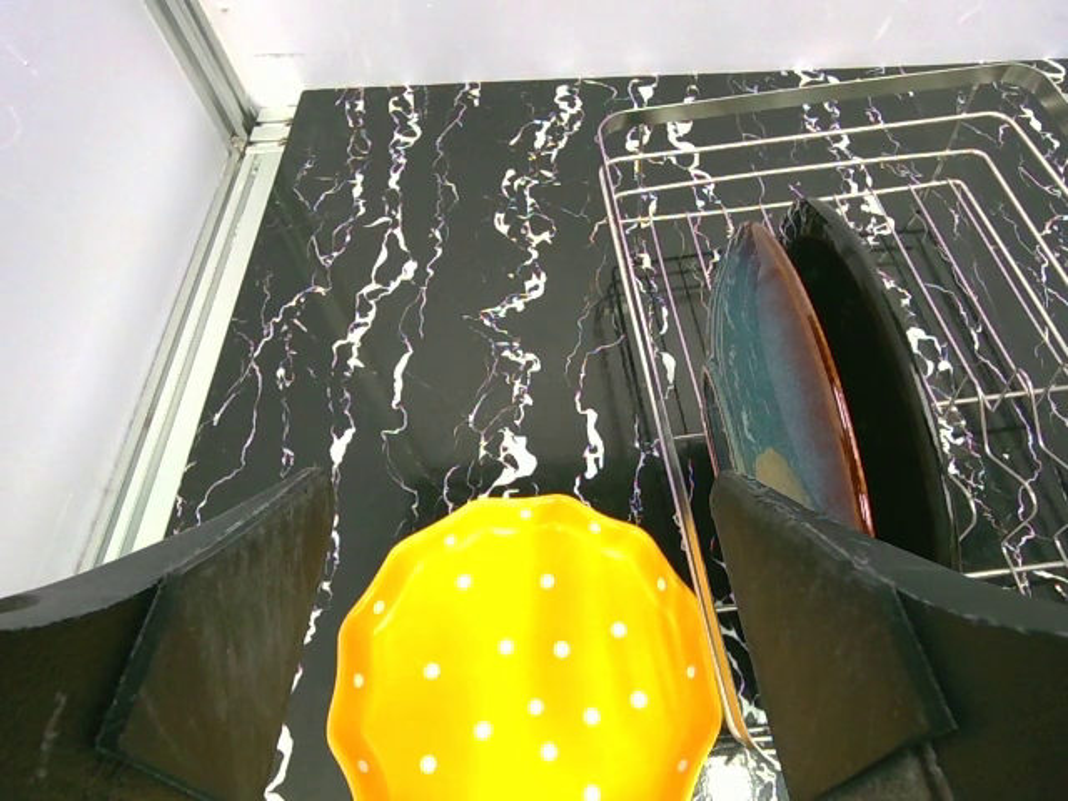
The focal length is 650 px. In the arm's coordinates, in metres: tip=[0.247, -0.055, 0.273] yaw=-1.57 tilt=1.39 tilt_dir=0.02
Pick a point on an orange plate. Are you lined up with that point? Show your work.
Orange plate: pixel (524, 646)
Where the gripper would land if it went straight down: (558, 655)
Offset right in the image ≈ -0.018 m
Offset up in the image ≈ 0.004 m
Image right, in the arm's axes = (cos(yaw), sin(yaw)) = (cos(-1.57), sin(-1.57)) = (0.001, -1.000)
Image up, in the arm's axes = (-sin(yaw), cos(yaw)) = (1.000, 0.001)
Move = offset right × image right + offset up × image up = -0.018 × (0.001, -1.000) + 0.004 × (1.000, 0.001) = (0.004, 0.018) m
New position = tip + move = (0.247, -0.055) + (0.004, 0.018) = (0.251, -0.037) m
Distance to move = √(0.004² + 0.018²) = 0.018 m
Lined up (within 0.02 m)? 0.018 < 0.02, so yes
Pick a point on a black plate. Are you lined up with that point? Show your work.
Black plate: pixel (828, 254)
Where the gripper would land if it went straight down: (558, 655)
Offset right in the image ≈ 0.103 m
Offset up in the image ≈ 0.105 m
Image right, in the arm's axes = (cos(yaw), sin(yaw)) = (cos(-1.57), sin(-1.57)) = (0.001, -1.000)
Image up, in the arm's axes = (-sin(yaw), cos(yaw)) = (1.000, 0.001)
Move = offset right × image right + offset up × image up = 0.103 × (0.001, -1.000) + 0.105 × (1.000, 0.001) = (0.105, -0.103) m
New position = tip + move = (0.247, -0.055) + (0.105, -0.103) = (0.352, -0.158) m
Distance to move = √(0.105² + (-0.103)²) = 0.147 m
Lined up (within 0.02 m)? 0.147 ≥ 0.02, so no
